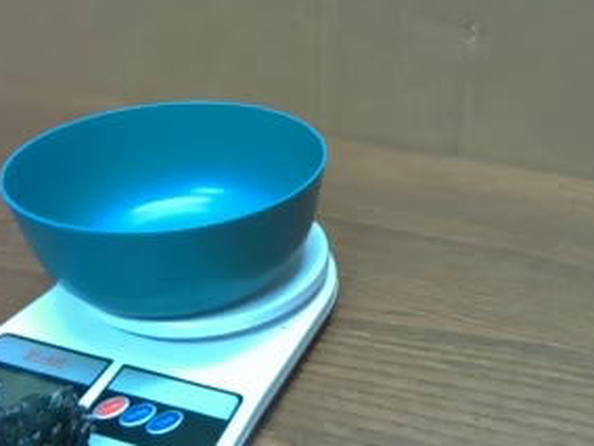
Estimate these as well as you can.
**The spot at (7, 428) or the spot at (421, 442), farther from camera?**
The spot at (421, 442)

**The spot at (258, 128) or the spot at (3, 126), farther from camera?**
The spot at (3, 126)

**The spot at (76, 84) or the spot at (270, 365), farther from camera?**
The spot at (76, 84)

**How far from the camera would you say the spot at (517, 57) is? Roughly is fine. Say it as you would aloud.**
Twenty-three inches

